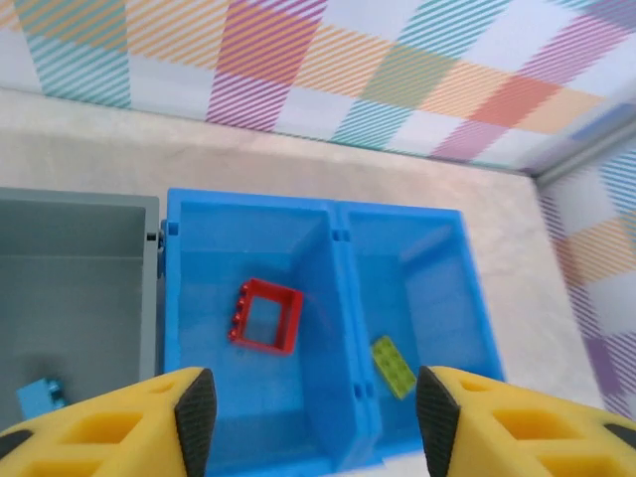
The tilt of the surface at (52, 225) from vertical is 0°.
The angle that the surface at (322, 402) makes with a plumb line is 1°.
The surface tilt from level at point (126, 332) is 2°.
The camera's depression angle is 58°.
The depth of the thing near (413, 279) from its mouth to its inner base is 107 mm.
